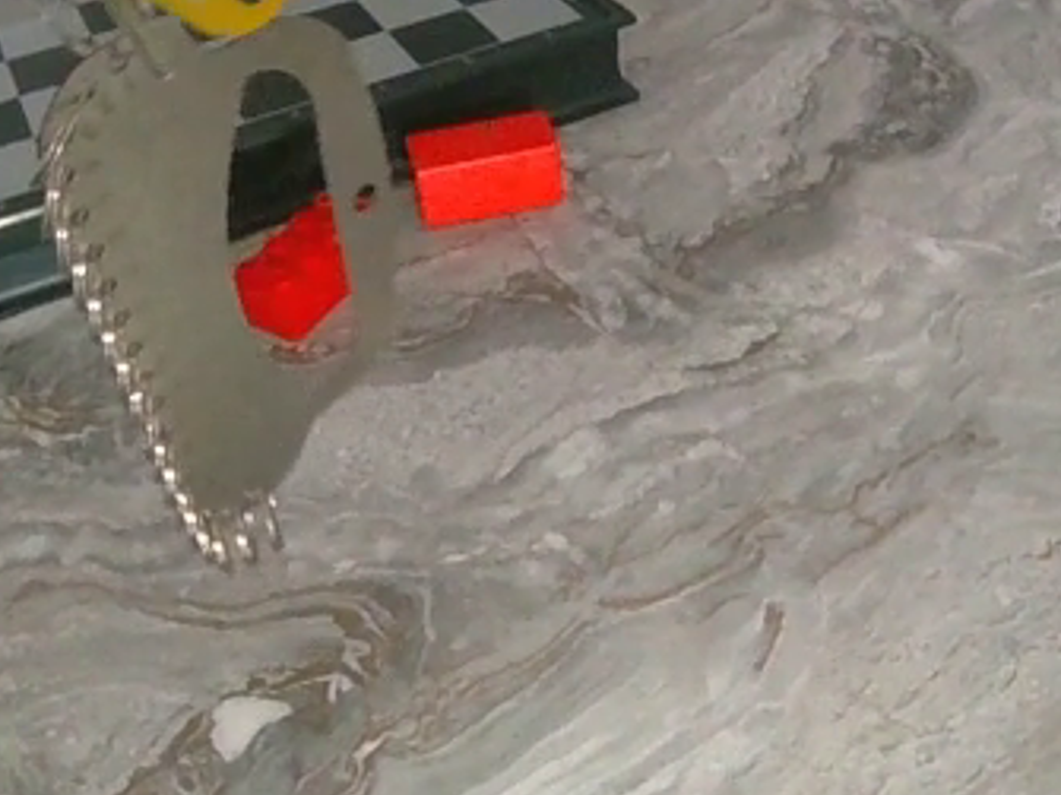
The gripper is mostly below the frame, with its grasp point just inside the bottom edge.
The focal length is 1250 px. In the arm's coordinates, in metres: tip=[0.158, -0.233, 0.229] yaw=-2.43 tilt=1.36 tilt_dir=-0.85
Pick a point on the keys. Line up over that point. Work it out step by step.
Keys: pixel (213, 311)
Spot straight below the gripper: below the image
Error right in the image ≈ -0.081 m
Error up in the image ≈ 0.146 m
Image right, in the arm's axes = (cos(yaw), sin(yaw)) = (cos(-2.43), sin(-2.43)) = (-0.757, -0.653)
Image up, in the arm's axes = (-sin(yaw), cos(yaw)) = (0.653, -0.757)
Move = error right · image right + error up · image up = -0.081 · (-0.757, -0.653) + 0.146 · (0.653, -0.757) = (0.157, -0.058) m
New position = tip + move = (0.158, -0.233) + (0.157, -0.058) = (0.315, -0.291) m
Distance to move = √(0.157² + (-0.058)²) = 0.167 m
Lined up before moving (within 0.02 m)? 0.167 ≥ 0.02, so no
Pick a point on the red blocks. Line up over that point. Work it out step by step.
Red blocks: pixel (486, 169)
Spot straight below the gripper: below the image
Error right in the image ≈ -0.052 m
Error up in the image ≈ 0.379 m
Image right, in the arm's axes = (cos(yaw), sin(yaw)) = (cos(-2.43), sin(-2.43)) = (-0.757, -0.653)
Image up, in the arm's axes = (-sin(yaw), cos(yaw)) = (0.653, -0.757)
Move = error right · image right + error up · image up = -0.052 · (-0.757, -0.653) + 0.379 · (0.653, -0.757) = (0.287, -0.253) m
New position = tip + move = (0.158, -0.233) + (0.287, -0.253) = (0.445, -0.486) m
Distance to move = √(0.287² + (-0.253)²) = 0.383 m
Lined up before moving (within 0.02 m)? 0.383 ≥ 0.02, so no
